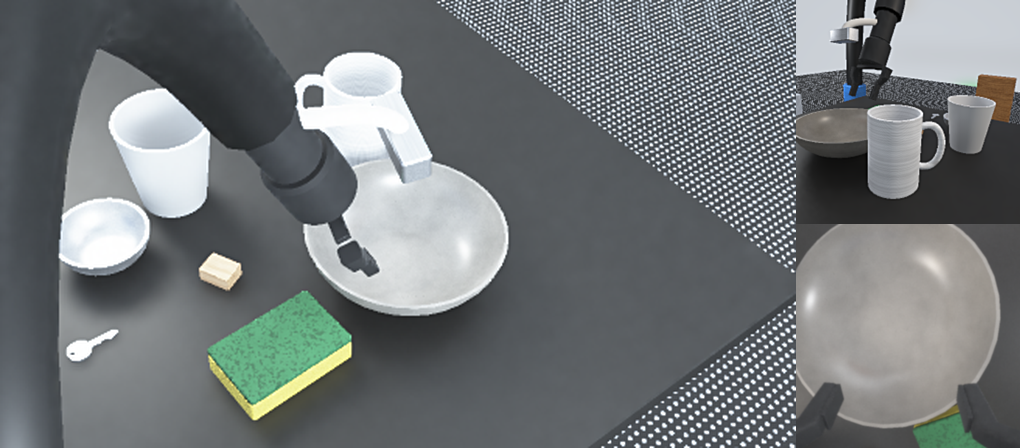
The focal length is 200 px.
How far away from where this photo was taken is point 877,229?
0.174m

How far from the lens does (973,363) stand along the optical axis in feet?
0.483

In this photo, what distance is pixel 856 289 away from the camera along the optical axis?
201 millimetres

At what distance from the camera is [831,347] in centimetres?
19.0

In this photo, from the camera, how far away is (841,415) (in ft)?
0.481

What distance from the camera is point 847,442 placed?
7.75 inches

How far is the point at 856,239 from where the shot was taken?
17.9 centimetres

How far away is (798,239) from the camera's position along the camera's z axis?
8.93 inches
